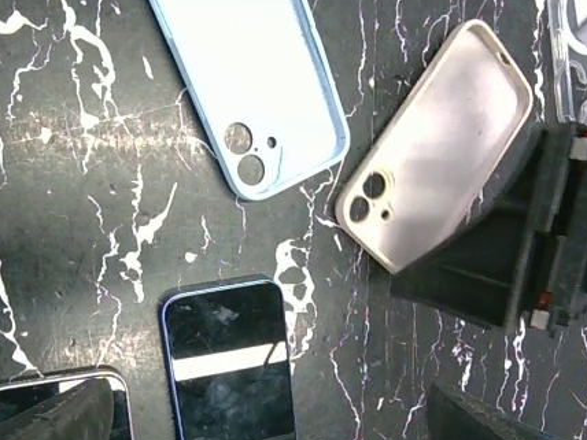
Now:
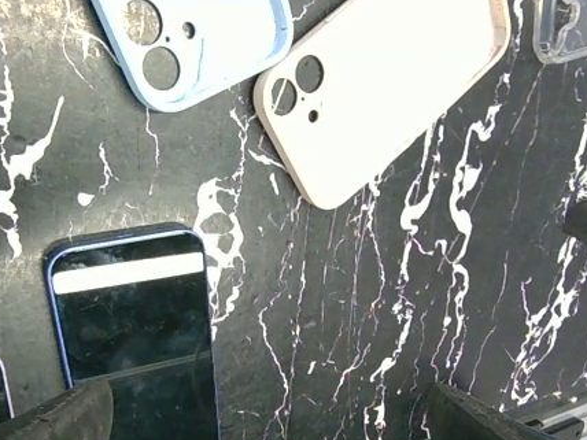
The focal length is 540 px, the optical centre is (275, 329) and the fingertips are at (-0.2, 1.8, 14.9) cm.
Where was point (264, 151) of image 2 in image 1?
[328, 216]
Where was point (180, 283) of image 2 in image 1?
[263, 323]
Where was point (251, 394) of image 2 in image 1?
[326, 425]
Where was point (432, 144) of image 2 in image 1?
[474, 205]
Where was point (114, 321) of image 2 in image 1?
[211, 353]
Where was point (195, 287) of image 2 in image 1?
[276, 327]
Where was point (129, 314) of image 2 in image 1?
[223, 348]
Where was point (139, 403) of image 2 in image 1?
[230, 426]
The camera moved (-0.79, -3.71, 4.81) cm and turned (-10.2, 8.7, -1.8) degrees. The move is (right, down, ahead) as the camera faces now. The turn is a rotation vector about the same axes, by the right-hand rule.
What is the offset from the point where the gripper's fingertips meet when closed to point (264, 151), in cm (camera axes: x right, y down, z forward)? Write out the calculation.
Match in image 1: (328, 216)
Lens distortion: small
Corrected for the turn = (328, 216) rotated by (10.2, -8.7, 1.8) degrees = (252, 112)
Parallax in y = 112 - 151 = -39 px
Pixels from centre = 112 - 329 = -217 px
Depth = (focal length * move down - pixels from centre * move ahead) / parallax = (540 * (-3.71) - (-217) * 4.81) / (-39) = (-2003.4 - (-1043.77)) / (-39) = -959.63 / (-39) = 24.6 cm
Right of the camera = (x - centre x) * depth / focal length = (264 - 275) * 24.6 / 540 = -0.5 cm
Down from the camera = (y - centre y) * depth / focal length = (151 - 329) * 24.6 / 540 = -8.1 cm
From the fingertips = (right, down, depth) - fingertips = (-0.5, -8.1, 24.6) - (-0.2, 1.8, 14.9) = (-0.3, -9.9, 9.7) cm
Between the fingers? no
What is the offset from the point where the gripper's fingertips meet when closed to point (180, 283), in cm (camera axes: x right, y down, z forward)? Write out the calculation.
Match in image 1: (263, 323)
Lens distortion: small
Corrected for the turn = (263, 323) rotated by (10.2, -8.7, 1.8) degrees = (181, 223)
Parallax in y = 223 - 283 = -60 px
Pixels from centre = 223 - 329 = -106 px
Depth = (focal length * move down - pixels from centre * move ahead) / parallax = (540 * (-3.71) - (-106) * 4.81) / (-60) = (-2003.4 - (-509.86)) / (-60) = -1493.54 / (-60) = 24.9 cm
Right of the camera = (x - centre x) * depth / focal length = (180 - 275) * 24.9 / 540 = -4.4 cm
Down from the camera = (y - centre y) * depth / focal length = (283 - 329) * 24.9 / 540 = -2.1 cm
From the fingertips = (right, down, depth) - fingertips = (-4.4, -2.1, 24.9) - (-0.2, 1.8, 14.9) = (-4.2, -3.9, 10.0) cm
Between the fingers? no
